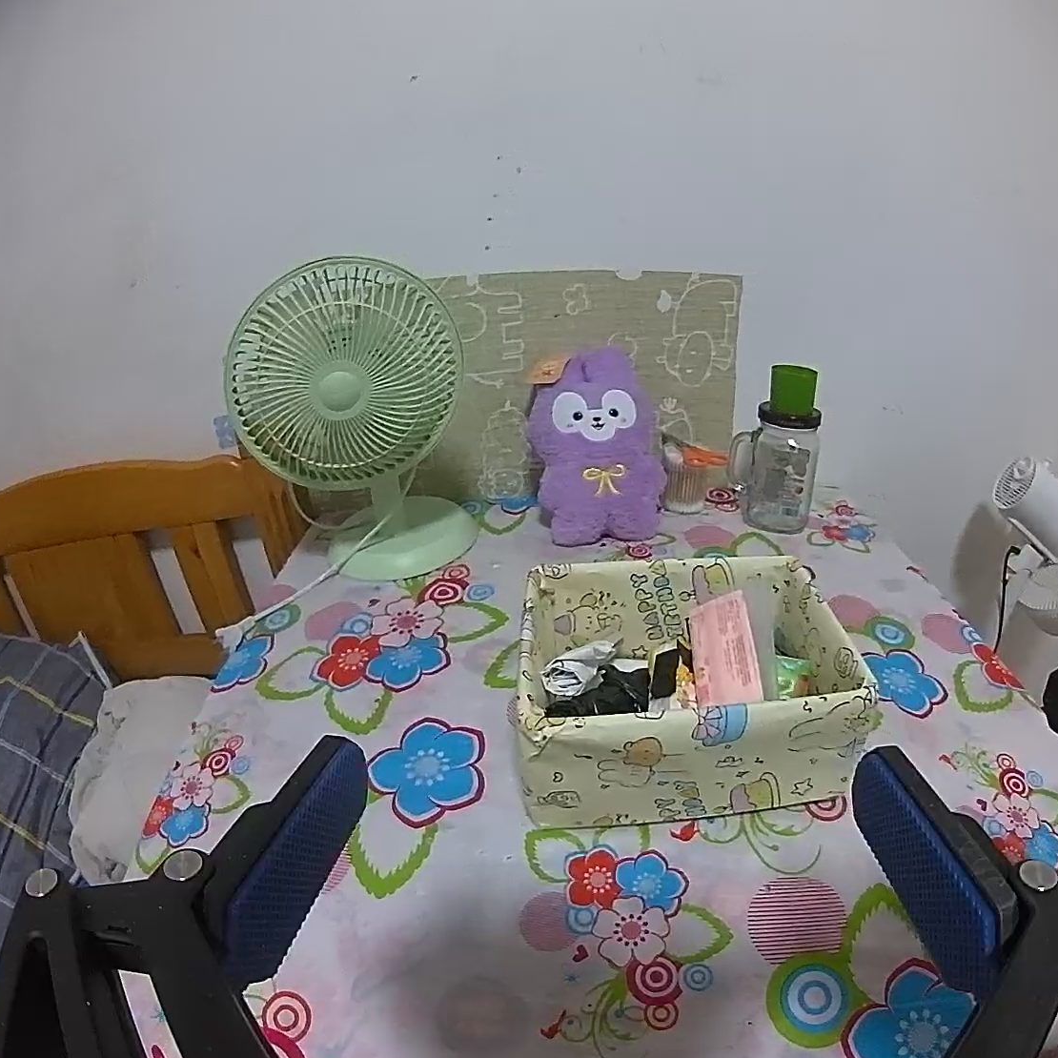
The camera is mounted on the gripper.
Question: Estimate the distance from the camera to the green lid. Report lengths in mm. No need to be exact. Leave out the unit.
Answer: 578

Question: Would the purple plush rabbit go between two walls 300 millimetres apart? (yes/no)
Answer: yes

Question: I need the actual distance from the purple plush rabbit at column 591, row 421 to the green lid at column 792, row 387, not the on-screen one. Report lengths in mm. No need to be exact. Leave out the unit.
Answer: 218

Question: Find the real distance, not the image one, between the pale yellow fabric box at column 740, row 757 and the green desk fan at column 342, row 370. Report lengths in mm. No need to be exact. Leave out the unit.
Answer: 405

